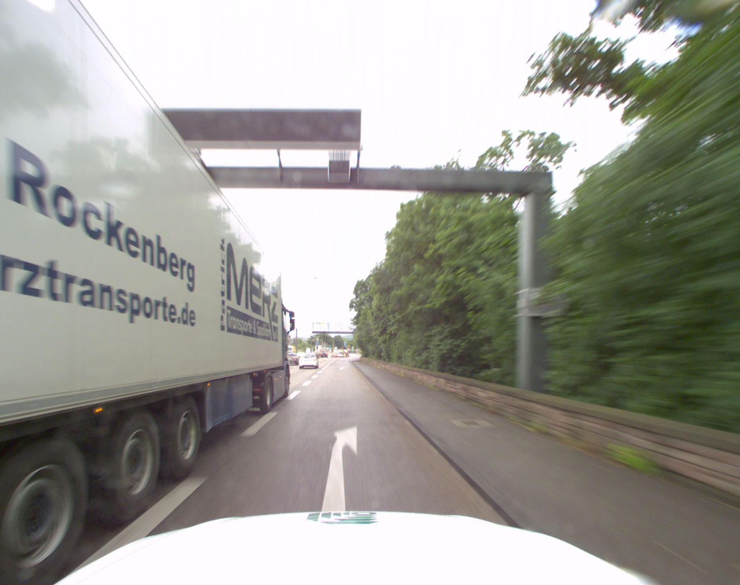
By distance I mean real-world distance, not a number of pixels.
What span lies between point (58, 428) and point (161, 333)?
1.71 meters

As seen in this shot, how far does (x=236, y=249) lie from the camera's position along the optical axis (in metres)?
7.54

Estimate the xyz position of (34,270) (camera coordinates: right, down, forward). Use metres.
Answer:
(-1.98, -0.13, 2.39)

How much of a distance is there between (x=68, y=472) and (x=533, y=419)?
7.22 m

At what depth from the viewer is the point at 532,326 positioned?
32.2ft

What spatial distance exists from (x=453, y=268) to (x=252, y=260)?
8193 mm

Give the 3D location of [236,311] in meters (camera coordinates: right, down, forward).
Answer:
(-2.34, 0.33, 7.26)

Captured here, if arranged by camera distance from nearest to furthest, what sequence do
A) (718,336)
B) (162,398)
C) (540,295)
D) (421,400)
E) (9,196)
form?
(9,196), (162,398), (718,336), (540,295), (421,400)

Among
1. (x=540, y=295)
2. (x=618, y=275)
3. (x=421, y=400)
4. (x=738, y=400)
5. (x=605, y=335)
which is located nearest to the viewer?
(x=738, y=400)

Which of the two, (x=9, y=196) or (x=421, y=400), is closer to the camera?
(x=9, y=196)

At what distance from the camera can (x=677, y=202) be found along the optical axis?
5400mm

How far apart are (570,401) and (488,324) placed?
801 cm

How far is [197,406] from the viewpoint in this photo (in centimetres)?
537

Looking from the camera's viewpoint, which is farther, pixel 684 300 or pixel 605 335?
pixel 605 335

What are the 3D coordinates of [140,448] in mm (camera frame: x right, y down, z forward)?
(-2185, 1449, 3729)

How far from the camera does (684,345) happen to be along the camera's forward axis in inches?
225

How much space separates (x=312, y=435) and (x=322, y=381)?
45.6 feet

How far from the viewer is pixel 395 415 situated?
32.3 ft

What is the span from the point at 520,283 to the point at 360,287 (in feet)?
170

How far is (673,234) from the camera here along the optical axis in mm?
6152

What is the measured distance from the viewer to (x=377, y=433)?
7.75 m

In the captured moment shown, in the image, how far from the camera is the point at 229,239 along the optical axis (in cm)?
708
